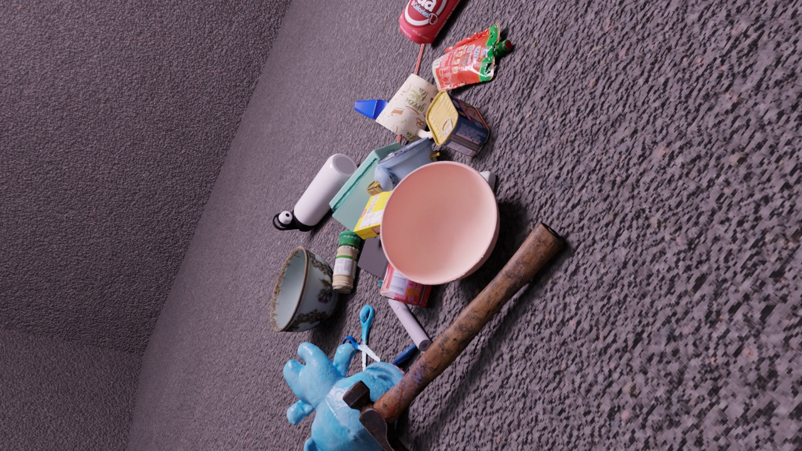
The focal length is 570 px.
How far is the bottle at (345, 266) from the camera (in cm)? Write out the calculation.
Opposite edges: (351, 231), (340, 293)
Physical size across the view ~ 11.3 cm
Size in pixels = sqrt((351 - 340)**2 + (293 - 231)**2) = 63 px
Depth = focal length * physical size / size in pixels = 570 * 11.3 / 63 = 102.2 cm
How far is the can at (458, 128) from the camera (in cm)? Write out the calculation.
Opposite edges: (427, 109), (485, 143)
Physical size across the view ~ 9.5 cm
Size in pixels = sqrt((485 - 427)**2 + (143 - 109)**2) = 67 px
Depth = focal length * physical size / size in pixels = 570 * 9.5 / 67 = 80.8 cm
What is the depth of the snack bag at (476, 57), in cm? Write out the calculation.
Opposite edges: (435, 80), (511, 42)
Physical size across the view ~ 12.8 cm
Size in pixels = sqrt((511 - 435)**2 + (80 - 42)**2) = 85 px
Depth = focal length * physical size / size in pixels = 570 * 12.8 / 85 = 85.8 cm
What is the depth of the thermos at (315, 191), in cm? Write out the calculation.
Opposite edges: (349, 156), (280, 230)
Physical size across the view ~ 21.6 cm
Size in pixels = sqrt((349 - 280)**2 + (230 - 156)**2) = 101 px
Depth = focal length * physical size / size in pixels = 570 * 21.6 / 101 = 121.9 cm
